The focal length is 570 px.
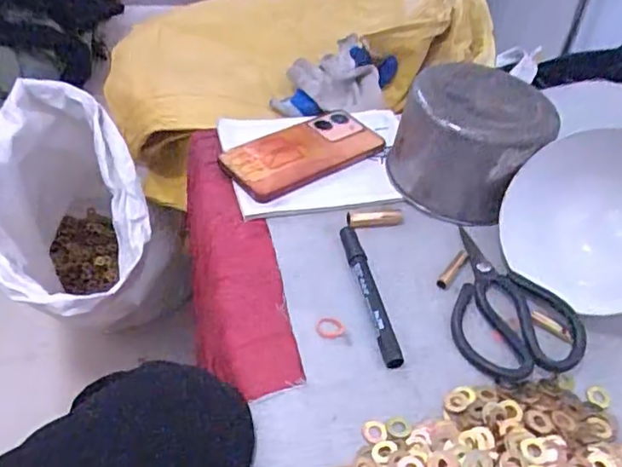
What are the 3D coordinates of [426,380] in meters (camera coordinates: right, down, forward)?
(0.081, 0.103, 0.399)

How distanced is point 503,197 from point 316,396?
24.0 cm

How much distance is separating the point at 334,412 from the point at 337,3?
0.634 metres

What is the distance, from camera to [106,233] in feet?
3.298

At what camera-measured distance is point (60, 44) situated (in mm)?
1062

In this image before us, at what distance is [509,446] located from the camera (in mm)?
345

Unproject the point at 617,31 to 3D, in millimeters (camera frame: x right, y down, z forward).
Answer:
(557, -368, 1039)

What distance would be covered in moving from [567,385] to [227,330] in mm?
248

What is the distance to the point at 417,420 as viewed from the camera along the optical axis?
0.378 m

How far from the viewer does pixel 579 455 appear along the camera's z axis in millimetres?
339

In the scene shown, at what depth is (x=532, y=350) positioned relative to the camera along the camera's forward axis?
41.6 centimetres

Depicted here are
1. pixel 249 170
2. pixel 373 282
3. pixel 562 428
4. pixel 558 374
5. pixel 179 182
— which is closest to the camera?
pixel 562 428

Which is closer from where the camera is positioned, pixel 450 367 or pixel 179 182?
pixel 450 367

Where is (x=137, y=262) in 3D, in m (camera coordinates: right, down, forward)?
(-0.191, 0.032, 0.629)

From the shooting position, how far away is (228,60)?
777mm

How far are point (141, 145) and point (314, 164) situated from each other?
36.1 centimetres

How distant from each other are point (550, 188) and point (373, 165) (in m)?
0.164

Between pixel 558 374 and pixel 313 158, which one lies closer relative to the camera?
pixel 558 374

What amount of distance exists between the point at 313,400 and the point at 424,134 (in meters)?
0.248

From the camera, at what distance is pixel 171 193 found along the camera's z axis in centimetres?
77.5

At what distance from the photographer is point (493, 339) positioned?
0.426m

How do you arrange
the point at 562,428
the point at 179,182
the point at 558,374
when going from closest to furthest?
the point at 562,428, the point at 558,374, the point at 179,182

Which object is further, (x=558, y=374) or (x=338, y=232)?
(x=338, y=232)
